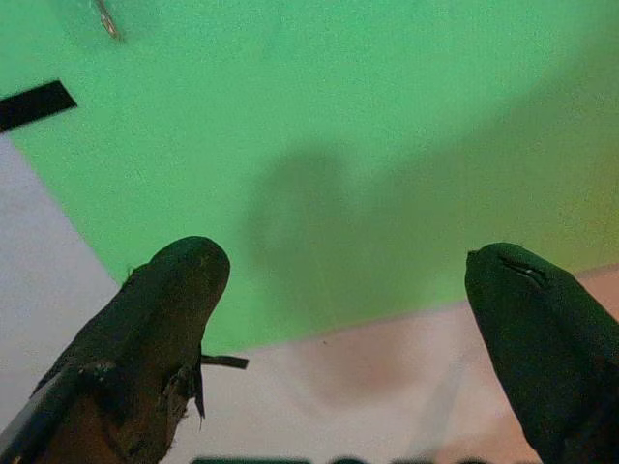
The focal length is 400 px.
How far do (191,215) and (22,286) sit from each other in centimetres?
15.1

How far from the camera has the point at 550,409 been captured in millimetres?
67

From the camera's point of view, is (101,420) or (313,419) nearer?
(101,420)

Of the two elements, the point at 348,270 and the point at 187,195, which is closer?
the point at 187,195

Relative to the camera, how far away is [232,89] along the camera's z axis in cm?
22.9

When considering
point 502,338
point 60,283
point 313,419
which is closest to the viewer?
point 502,338

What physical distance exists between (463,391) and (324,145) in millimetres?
329

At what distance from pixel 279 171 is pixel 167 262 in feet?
0.603

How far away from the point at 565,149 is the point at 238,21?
0.230 meters

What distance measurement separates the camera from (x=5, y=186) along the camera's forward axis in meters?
0.253

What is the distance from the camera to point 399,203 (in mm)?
284

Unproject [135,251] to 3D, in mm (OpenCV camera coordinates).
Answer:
(-131, 15, 290)

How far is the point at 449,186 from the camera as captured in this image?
0.916 ft

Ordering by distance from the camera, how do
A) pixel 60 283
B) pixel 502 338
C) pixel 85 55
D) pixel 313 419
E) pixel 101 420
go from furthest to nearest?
pixel 313 419
pixel 60 283
pixel 85 55
pixel 502 338
pixel 101 420

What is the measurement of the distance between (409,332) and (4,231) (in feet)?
1.086

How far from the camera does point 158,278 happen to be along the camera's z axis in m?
0.077

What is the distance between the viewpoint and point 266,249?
297 mm

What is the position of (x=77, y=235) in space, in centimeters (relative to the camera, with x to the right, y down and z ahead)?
(-16.7, 0.3, 27.9)

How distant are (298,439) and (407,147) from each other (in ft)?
1.199

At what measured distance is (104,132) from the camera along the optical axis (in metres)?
0.238

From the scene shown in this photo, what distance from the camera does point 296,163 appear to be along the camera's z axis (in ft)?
0.852

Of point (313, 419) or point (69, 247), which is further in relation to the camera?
point (313, 419)

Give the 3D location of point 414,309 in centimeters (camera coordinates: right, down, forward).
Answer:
(9.0, 7.0, 34.8)
